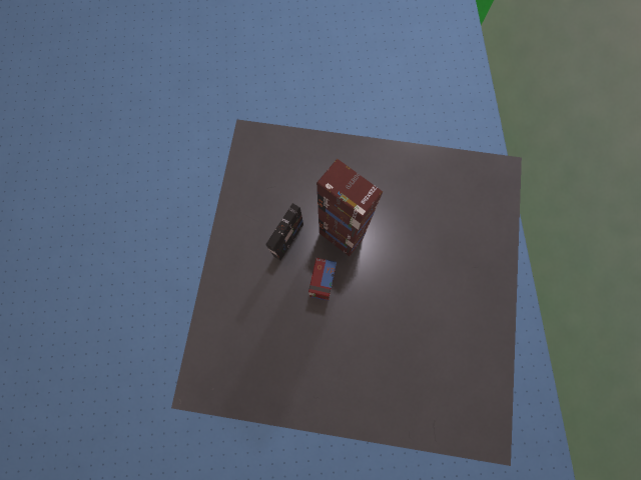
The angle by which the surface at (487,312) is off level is 0 deg.
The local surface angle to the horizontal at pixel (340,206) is 89 deg.
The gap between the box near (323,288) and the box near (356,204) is 2.2 cm.
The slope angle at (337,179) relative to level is 0 deg.
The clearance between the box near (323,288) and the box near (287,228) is 3.8 cm.
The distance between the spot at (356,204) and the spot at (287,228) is 11.3 cm.
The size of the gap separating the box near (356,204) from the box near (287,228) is 2.1 cm.
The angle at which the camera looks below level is 77 deg.
